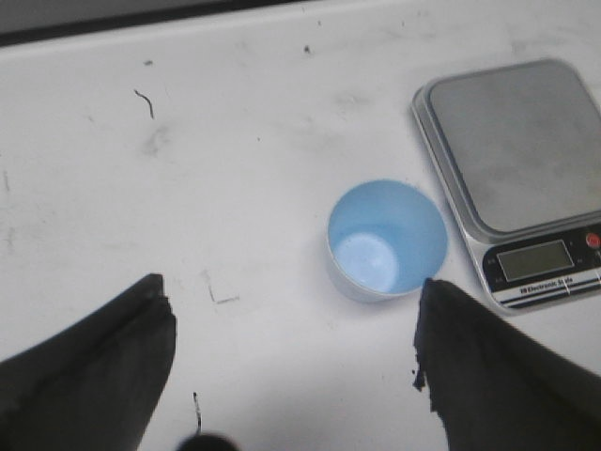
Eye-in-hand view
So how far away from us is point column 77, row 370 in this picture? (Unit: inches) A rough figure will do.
Around 3 in.
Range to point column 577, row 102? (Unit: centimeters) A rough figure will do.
Around 37 cm.
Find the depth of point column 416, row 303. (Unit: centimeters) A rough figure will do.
Around 35 cm.
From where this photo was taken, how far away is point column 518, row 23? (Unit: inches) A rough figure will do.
Around 18 in.
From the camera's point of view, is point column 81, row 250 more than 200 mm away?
Yes.
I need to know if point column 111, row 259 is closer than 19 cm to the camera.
No.
